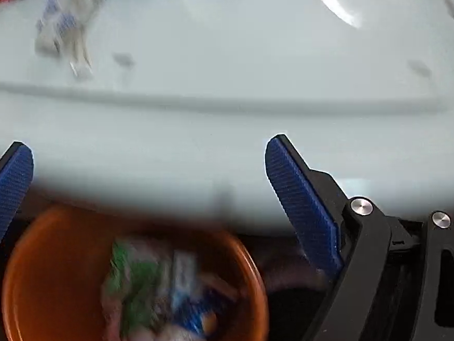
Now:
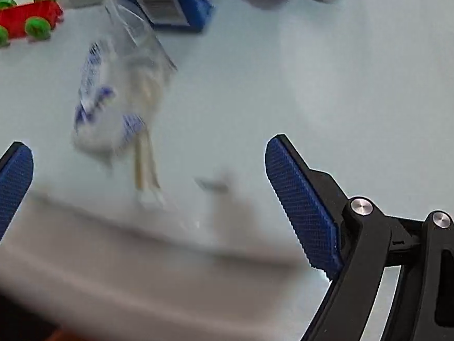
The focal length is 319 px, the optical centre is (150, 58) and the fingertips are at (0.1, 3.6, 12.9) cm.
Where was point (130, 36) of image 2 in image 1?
out of view
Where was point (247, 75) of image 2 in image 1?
out of view
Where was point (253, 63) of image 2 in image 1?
out of view
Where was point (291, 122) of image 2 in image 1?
[183, 21]
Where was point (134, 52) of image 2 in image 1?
out of view
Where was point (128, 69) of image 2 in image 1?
out of view
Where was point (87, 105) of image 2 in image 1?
[44, 20]
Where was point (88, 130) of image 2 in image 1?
[44, 33]
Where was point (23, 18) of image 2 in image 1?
out of view
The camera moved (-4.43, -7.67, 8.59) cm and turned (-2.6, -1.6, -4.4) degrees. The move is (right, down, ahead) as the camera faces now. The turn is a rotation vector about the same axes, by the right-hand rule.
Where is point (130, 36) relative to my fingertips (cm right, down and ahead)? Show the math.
In image 1: out of view, so can't triangulate
Depth by eye: about 18.6 cm
Right of the camera = (x - centre x) * depth / focal length = (130 - 150) * 18.6 / 319 = -1.2 cm
Down from the camera = (y - centre y) * depth / focal length = (36 - 58) * 18.6 / 319 = -1.3 cm
Offset = (right, down, depth) - fingertips = (-1.2, -1.3, 18.6) - (0.1, 3.6, 12.9) = (-1.3, -4.9, 5.7) cm
Between the fingers? no
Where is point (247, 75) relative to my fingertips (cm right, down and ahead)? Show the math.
In image 1: out of view, so can't triangulate
Depth by eye: about 18.6 cm
Right of the camera: about 5.9 cm
Down from the camera: about 1.1 cm
Offset = (right, down, depth) - fingertips = (5.9, 1.1, 18.6) - (0.1, 3.6, 12.9) = (5.8, -2.5, 5.7) cm
Between the fingers? no
